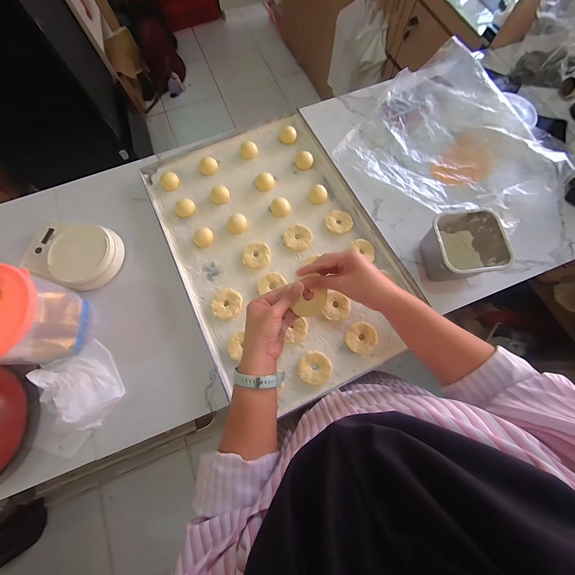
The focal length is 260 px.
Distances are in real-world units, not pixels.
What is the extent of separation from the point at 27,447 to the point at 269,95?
221.0 cm

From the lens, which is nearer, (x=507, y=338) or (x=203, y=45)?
(x=507, y=338)

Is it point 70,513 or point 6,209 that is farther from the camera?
point 70,513

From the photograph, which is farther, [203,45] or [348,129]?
[203,45]

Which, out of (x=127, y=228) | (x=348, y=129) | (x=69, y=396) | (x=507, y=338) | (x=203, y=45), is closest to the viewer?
(x=69, y=396)

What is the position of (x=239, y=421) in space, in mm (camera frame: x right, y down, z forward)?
(-60, 168, 324)

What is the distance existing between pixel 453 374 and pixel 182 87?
2217 mm

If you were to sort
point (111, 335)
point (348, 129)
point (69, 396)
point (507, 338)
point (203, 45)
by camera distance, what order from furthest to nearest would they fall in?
1. point (203, 45)
2. point (507, 338)
3. point (348, 129)
4. point (111, 335)
5. point (69, 396)

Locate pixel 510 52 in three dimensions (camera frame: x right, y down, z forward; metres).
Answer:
(0.614, -0.647, 0.709)

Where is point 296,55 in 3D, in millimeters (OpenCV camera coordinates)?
(62, -1524, 1690)

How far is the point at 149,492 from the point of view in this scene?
1.12 metres

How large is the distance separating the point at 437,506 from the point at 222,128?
1986 millimetres

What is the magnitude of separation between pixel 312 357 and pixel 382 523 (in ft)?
1.00

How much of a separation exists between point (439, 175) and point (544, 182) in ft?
0.65

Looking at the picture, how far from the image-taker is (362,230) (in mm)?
565

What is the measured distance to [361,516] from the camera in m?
0.18

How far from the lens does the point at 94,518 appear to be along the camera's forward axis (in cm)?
103.5

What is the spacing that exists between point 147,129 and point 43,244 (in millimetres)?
1500

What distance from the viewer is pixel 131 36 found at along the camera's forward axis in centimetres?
148.9

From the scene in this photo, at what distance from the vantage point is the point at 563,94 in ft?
2.12

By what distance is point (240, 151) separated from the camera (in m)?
0.61

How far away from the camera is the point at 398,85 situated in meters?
0.65

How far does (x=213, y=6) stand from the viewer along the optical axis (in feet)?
6.00
